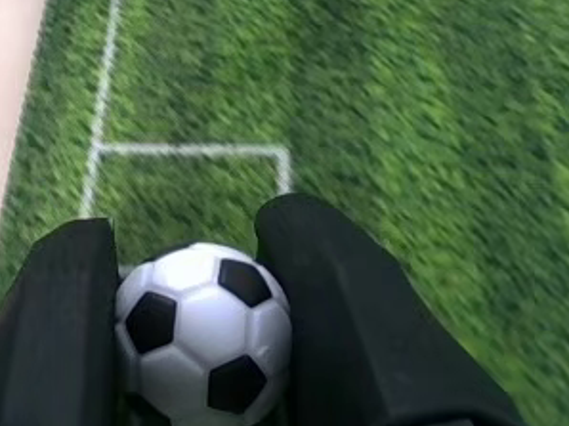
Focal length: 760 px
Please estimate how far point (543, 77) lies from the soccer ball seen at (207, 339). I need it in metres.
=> 0.078
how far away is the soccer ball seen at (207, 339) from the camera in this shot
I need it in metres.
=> 0.078
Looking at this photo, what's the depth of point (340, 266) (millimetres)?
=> 81
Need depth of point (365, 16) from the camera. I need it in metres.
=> 0.133
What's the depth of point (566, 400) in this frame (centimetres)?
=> 10.4
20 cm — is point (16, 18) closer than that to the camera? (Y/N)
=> Y
